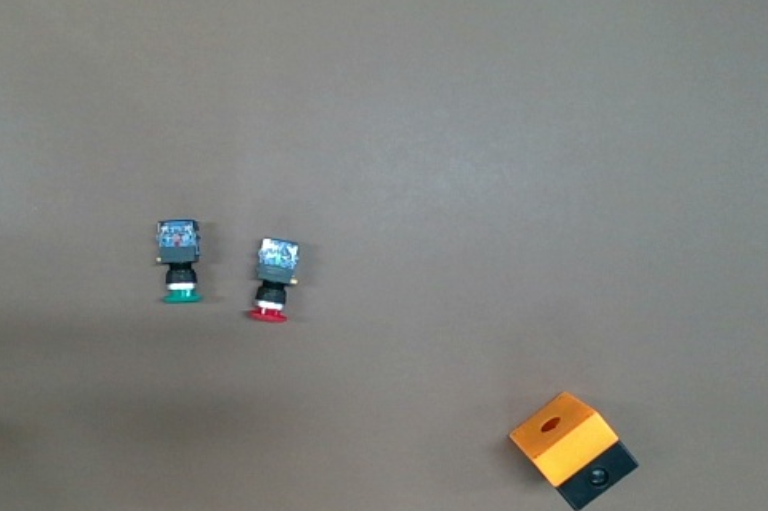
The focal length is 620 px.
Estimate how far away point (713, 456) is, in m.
0.618
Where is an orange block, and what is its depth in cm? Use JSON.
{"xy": [568, 433], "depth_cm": 54.4}
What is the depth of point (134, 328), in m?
0.619
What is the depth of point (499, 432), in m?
0.622
